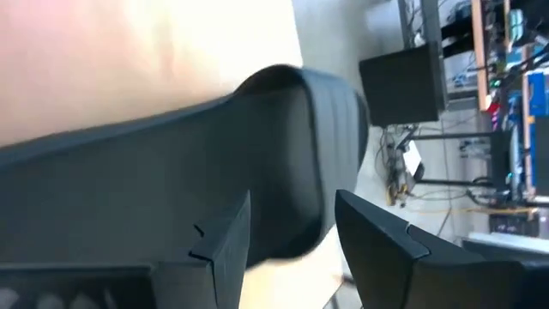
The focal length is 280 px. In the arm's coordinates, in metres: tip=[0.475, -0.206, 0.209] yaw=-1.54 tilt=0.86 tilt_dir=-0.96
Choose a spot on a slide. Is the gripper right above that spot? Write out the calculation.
Slide: at (171, 197)
Going straight down, the gripper lands at: (126, 185)
Error right in the picture ≈ 0.044 m
Error up in the picture ≈ -0.014 m
Picture right, in the arm's axes = (cos(yaw), sin(yaw)) = (cos(-1.54), sin(-1.54)) = (0.031, -1.000)
Picture up, in the arm's axes = (-sin(yaw), cos(yaw)) = (1.000, 0.031)
Move = error right × picture right + error up × picture up = 0.044 × (0.031, -1.000) + (-0.014) × (1.000, 0.031) = (-0.013, -0.044) m
New position = tip + move = (0.475, -0.206) + (-0.013, -0.044) = (0.462, -0.250) m
Length of the move = √((-0.013)² + (-0.044)²) = 0.046 m
Lined up (within 0.02 m)? 0.046 ≥ 0.02, so no
